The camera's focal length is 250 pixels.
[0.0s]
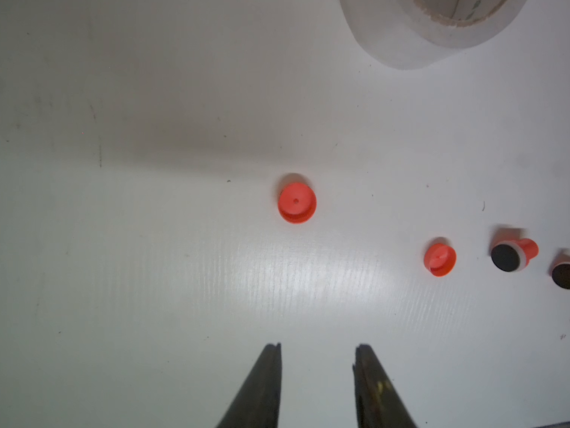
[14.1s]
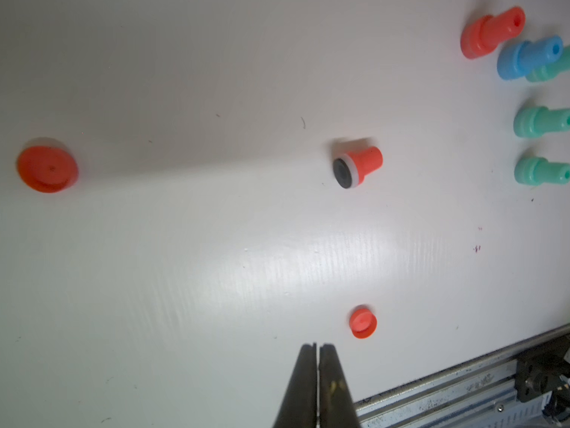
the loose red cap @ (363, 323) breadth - 26mm
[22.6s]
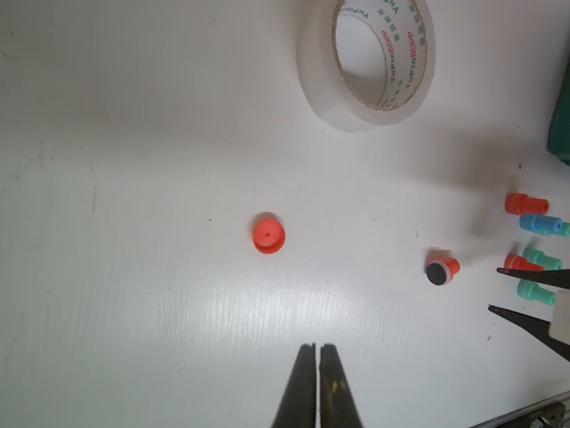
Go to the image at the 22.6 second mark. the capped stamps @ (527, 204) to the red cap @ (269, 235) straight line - 314mm
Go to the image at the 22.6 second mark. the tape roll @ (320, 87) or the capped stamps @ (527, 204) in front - the tape roll
